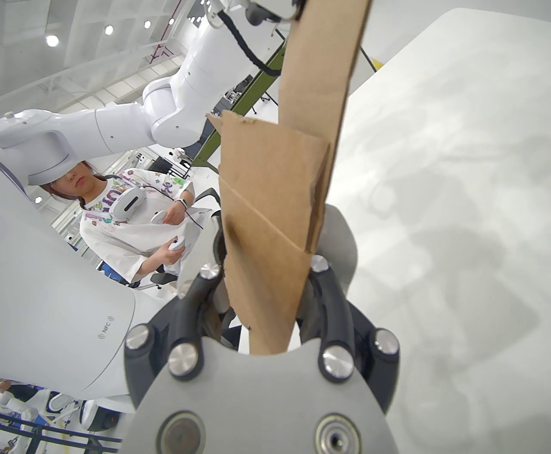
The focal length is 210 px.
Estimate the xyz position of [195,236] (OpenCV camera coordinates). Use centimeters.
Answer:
(-32.9, 8.5, 93.7)

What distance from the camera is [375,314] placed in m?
0.212

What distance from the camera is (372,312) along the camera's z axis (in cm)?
21.6

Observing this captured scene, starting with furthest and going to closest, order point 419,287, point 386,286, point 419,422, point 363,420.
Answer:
point 386,286 → point 419,287 → point 419,422 → point 363,420

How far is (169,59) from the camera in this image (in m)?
5.713

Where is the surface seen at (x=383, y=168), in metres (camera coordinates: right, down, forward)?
(0.174, -0.074, 0.297)

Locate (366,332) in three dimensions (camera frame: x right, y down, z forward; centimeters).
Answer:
(3.5, 4.0, 6.9)

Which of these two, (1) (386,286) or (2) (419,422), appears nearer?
(2) (419,422)

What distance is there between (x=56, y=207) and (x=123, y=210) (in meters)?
5.267

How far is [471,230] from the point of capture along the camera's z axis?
177mm

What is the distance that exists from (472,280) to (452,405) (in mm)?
99

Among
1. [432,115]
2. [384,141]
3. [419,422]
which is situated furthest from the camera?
[384,141]

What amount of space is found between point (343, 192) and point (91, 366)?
1.729 feet

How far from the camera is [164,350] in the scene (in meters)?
0.063

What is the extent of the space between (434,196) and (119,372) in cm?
57.2

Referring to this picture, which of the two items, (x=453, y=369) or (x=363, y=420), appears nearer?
(x=363, y=420)

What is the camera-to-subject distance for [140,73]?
544.4 centimetres

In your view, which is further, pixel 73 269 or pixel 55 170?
pixel 55 170

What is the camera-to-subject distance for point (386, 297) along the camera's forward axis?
21.2cm

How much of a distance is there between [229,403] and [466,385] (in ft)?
0.637

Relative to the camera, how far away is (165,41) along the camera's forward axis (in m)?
5.424

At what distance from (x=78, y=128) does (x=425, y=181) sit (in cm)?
58.2

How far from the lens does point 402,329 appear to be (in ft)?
0.608
